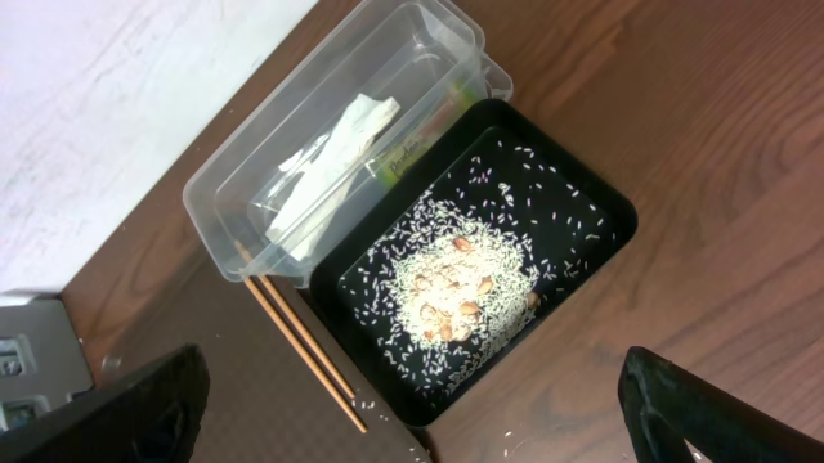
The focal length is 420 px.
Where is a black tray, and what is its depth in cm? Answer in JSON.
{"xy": [573, 198], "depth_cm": 38.7}
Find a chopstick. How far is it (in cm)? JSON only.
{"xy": [307, 358], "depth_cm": 45.0}
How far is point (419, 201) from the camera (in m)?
0.441
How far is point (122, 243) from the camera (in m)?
0.594
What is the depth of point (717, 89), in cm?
36.2
